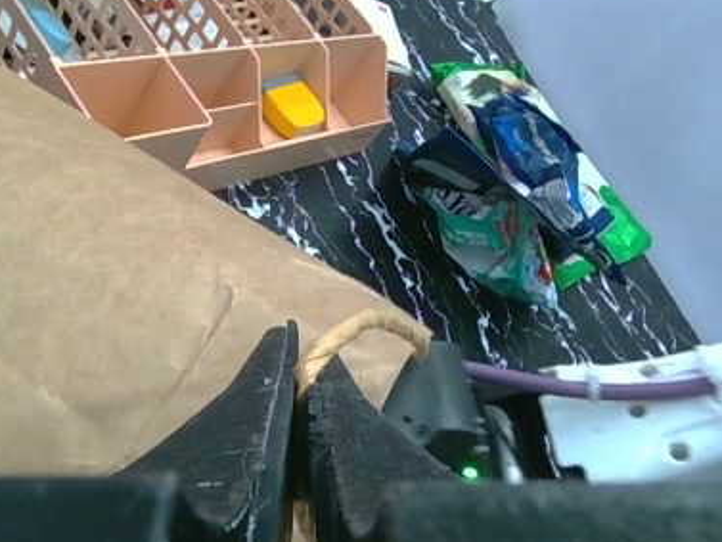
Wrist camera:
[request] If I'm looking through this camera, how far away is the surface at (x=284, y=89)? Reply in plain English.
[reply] The surface at (x=284, y=89) appears at a camera distance of 24.0 in.
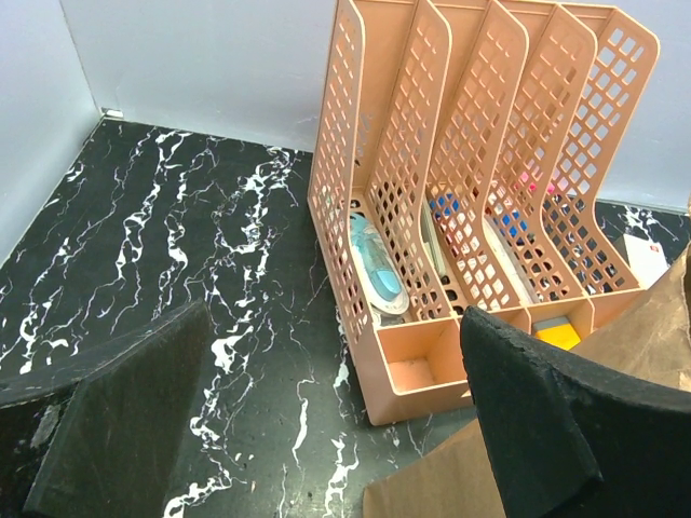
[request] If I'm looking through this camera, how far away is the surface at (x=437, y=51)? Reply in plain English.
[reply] The surface at (x=437, y=51) appears at a camera distance of 15.1 in.
